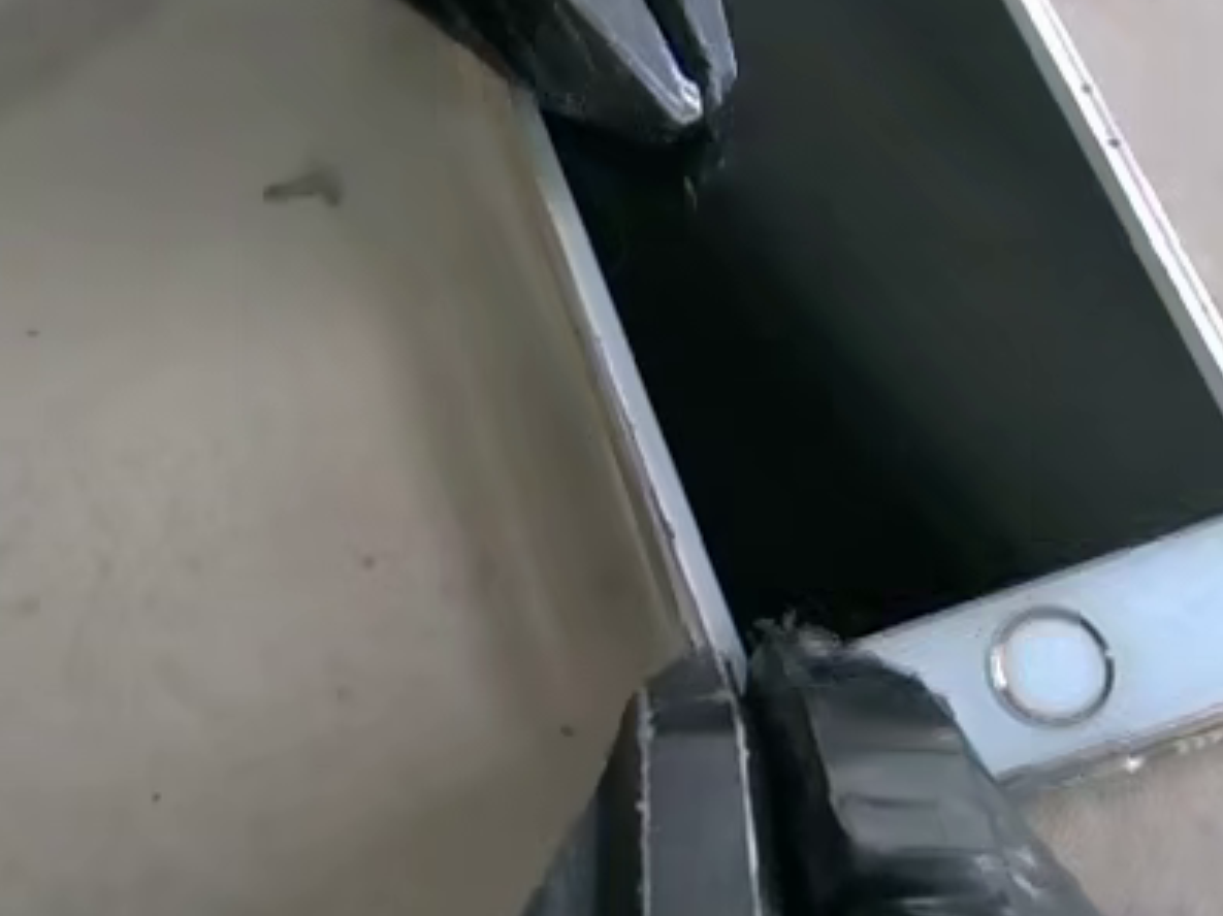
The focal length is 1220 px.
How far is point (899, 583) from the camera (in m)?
0.107
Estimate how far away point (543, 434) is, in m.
0.120
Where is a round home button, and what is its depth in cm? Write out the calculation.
Pixel: (1054, 669)
Endpoints: (1003, 700), (1098, 637)
Apparent size = sqrt((1098 - 1003)**2 + (700 - 637)**2) = 114 px
Real size ~ 1.0 cm
Depth = focal length * real size / apparent size = 1220 * 1.0 / 114 = 10.7 cm
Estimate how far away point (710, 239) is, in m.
0.118
